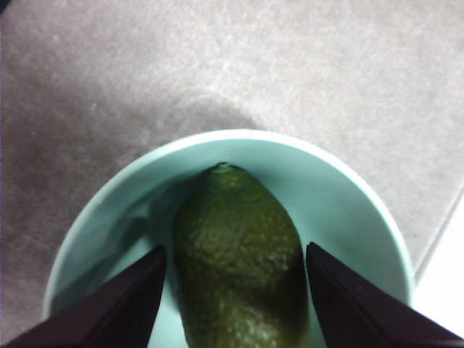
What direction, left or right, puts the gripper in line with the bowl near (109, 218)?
Hmm, left.
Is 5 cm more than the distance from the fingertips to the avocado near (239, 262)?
yes
